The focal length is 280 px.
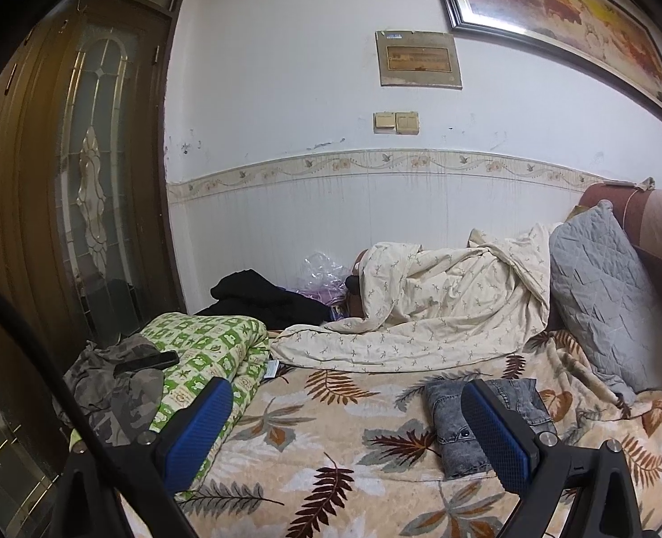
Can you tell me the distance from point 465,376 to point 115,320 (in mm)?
1217

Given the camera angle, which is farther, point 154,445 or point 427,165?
point 427,165

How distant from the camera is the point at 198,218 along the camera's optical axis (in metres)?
1.207

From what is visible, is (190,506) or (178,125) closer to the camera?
(190,506)

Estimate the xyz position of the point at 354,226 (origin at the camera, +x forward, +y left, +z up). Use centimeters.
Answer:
(107.2, -9.1, 16.8)

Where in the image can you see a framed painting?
(577,41)

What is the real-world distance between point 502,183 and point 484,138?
0.637 feet

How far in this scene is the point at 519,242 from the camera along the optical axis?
2.480 ft

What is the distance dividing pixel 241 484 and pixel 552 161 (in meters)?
1.431

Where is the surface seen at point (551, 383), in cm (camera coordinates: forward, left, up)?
(46.5, -53.8, -26.4)

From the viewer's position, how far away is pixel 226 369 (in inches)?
18.83

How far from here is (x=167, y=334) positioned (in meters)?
0.551

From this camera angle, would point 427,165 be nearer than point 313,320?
No

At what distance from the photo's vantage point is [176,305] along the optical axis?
1.196m

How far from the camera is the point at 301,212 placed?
1.101 meters

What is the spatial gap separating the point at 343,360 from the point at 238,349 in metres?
0.270

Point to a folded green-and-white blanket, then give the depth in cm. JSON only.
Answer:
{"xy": [205, 350], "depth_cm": 47.7}

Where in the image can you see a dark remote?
(147, 363)

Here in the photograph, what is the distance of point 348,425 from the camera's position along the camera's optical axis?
465 millimetres

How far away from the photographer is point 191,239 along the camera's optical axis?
1.244 metres
